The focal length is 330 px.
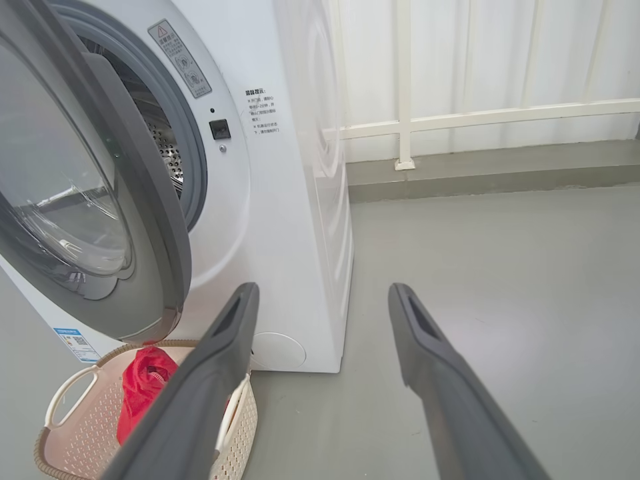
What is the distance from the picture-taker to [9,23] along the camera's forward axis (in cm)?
22.4

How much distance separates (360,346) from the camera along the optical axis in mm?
681

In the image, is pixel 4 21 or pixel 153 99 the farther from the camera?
pixel 153 99

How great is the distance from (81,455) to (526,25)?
1616 mm

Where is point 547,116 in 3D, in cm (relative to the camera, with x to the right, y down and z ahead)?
(80.2, -43.6, 119.1)

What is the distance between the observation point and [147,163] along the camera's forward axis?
258 millimetres

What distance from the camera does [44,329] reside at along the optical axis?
0.89 meters

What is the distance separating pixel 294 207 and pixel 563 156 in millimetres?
1236

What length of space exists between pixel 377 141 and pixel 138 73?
1.10 meters

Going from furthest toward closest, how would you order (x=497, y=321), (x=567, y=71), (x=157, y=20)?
(x=567, y=71), (x=497, y=321), (x=157, y=20)

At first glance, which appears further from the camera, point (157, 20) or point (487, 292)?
point (487, 292)

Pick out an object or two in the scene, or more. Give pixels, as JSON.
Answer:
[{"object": "perforated drum", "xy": [171, 156]}]

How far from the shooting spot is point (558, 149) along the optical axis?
4.191 ft

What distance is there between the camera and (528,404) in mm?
525

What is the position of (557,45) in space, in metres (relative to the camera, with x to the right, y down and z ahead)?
(0.795, -0.653, 1.136)

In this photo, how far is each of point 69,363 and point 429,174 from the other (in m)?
1.26

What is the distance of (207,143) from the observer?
0.42 metres

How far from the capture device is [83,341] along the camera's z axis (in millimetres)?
665
